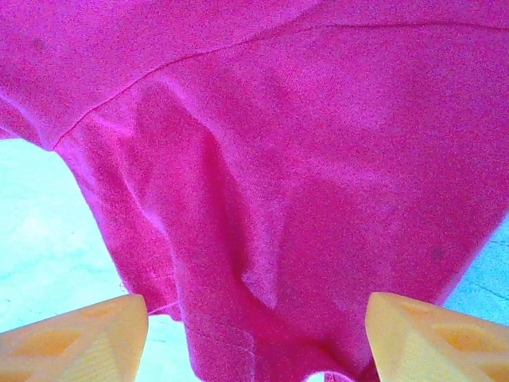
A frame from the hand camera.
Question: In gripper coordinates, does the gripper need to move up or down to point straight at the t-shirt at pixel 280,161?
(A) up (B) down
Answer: (A)

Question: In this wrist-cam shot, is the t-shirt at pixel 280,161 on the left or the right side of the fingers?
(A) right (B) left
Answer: (A)

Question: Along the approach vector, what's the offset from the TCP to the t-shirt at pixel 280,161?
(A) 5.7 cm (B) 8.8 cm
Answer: (A)

